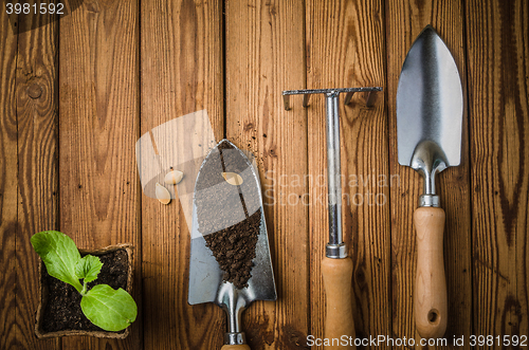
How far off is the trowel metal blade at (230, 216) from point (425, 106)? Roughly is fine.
21 cm.
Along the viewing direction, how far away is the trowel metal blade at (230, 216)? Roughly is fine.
33 cm.
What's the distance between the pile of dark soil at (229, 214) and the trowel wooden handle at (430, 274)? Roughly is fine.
18 cm.
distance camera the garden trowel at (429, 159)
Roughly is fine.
32 cm.
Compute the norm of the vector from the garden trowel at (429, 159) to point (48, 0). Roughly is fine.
40 cm.
